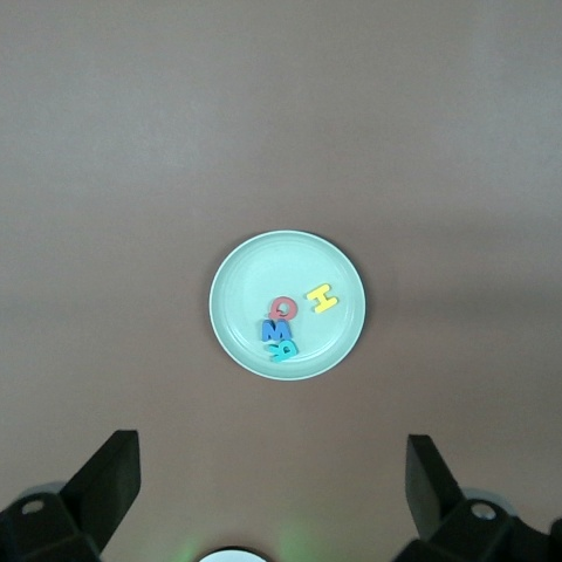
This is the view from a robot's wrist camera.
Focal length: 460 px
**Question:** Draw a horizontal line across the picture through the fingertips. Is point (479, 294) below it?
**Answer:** no

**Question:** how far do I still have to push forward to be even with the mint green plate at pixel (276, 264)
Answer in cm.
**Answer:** 43.2

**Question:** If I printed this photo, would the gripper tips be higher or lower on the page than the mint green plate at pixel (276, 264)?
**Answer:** lower

